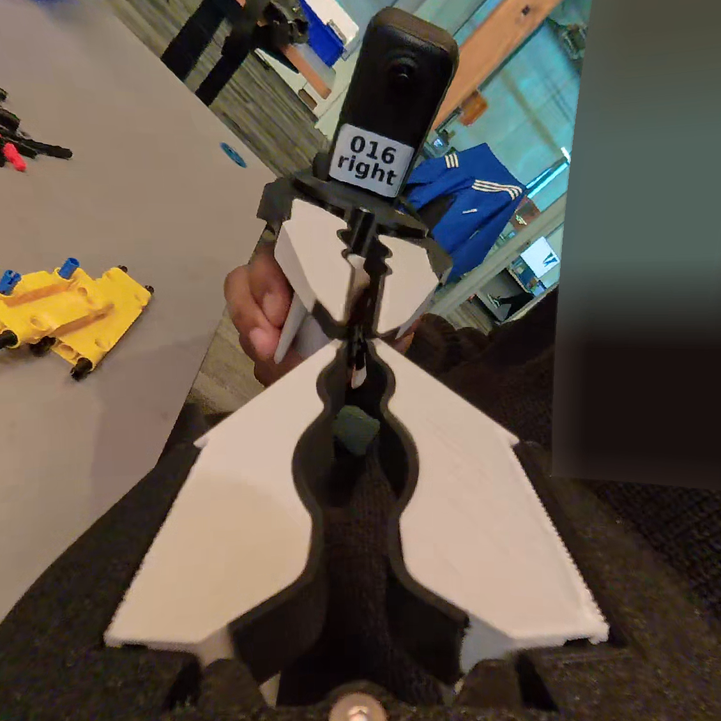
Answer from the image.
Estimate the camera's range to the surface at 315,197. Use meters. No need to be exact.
0.25m
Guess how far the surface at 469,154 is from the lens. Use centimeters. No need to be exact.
237cm
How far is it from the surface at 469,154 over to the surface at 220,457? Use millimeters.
2514mm
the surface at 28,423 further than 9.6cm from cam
Yes
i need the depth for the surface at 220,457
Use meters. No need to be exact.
0.09m
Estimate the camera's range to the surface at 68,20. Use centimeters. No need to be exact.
46cm
